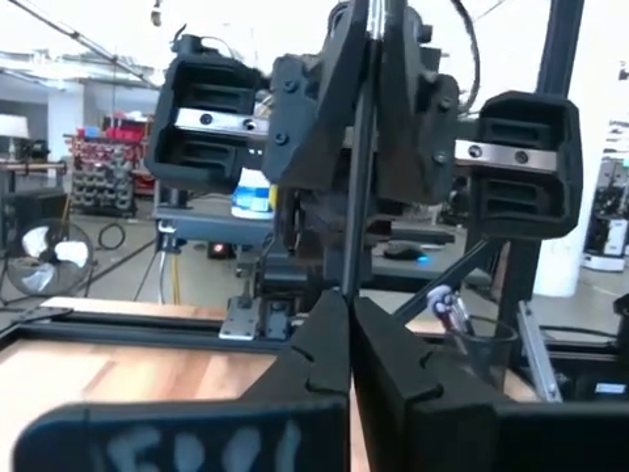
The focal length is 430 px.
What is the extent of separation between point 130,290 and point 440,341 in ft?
9.194

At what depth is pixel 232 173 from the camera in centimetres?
19.8

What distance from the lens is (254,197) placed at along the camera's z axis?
0.929 meters

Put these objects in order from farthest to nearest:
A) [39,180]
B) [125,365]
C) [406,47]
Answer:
[39,180], [125,365], [406,47]

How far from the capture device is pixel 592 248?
4939mm

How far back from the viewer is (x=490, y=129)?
0.651 ft

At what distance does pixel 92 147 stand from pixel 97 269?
190.5 centimetres

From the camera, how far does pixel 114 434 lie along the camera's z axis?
36 millimetres

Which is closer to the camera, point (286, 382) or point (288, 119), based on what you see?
point (286, 382)

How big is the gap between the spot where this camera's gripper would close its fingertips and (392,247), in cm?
100.2

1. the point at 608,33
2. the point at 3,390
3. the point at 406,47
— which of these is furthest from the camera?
the point at 608,33

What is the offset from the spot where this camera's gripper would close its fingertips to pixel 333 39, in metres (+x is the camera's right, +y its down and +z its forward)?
(-0.004, -0.080, 0.021)

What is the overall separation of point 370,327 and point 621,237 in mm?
5883

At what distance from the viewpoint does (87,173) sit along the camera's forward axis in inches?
184.24

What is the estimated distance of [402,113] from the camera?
13.2 cm

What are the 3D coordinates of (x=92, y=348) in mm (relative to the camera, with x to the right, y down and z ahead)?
(-310, 156, 588)

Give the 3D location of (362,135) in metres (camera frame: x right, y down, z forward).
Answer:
(0.015, -0.031, 0.132)

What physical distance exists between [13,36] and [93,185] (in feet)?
5.799

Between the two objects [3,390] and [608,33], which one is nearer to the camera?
[3,390]

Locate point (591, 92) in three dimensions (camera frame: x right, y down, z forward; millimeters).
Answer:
(2444, -1267, 3718)

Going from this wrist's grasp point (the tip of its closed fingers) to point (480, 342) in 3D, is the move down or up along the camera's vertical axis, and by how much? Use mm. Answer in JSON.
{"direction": "down", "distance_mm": 109}

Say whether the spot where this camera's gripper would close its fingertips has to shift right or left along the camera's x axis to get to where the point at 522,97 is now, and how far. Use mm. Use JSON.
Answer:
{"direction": "right", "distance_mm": 82}

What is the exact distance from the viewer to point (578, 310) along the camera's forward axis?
3523 millimetres

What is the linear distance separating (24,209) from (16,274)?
65.3cm

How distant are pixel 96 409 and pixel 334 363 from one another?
0.133 ft

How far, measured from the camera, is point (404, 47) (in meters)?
0.115
